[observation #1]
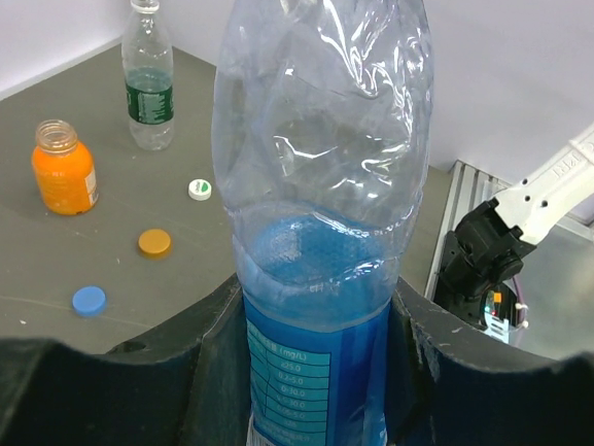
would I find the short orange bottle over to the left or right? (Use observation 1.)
left
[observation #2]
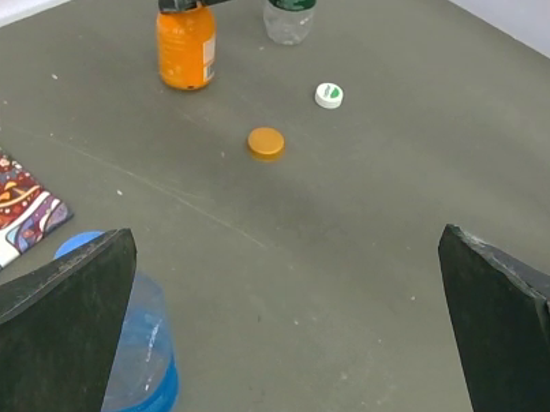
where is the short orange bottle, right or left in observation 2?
left
